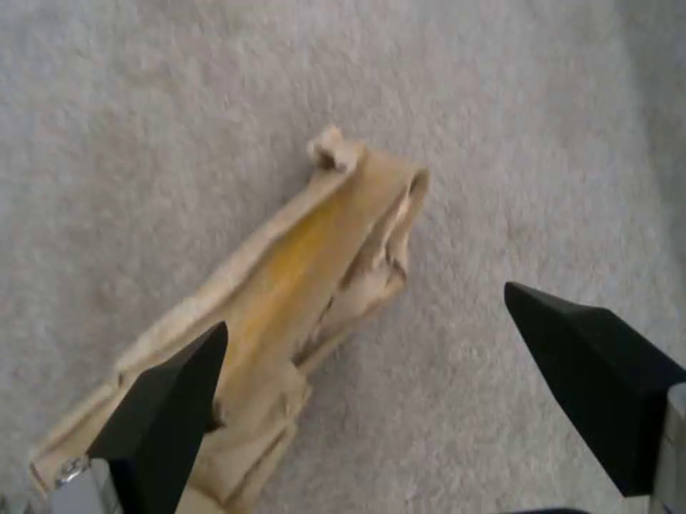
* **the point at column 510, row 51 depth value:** 0.252 m
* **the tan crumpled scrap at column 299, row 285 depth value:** 0.150 m
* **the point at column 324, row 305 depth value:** 0.147 m
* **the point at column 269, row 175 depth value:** 0.193 m
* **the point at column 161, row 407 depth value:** 0.083 m
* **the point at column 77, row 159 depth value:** 0.173 m
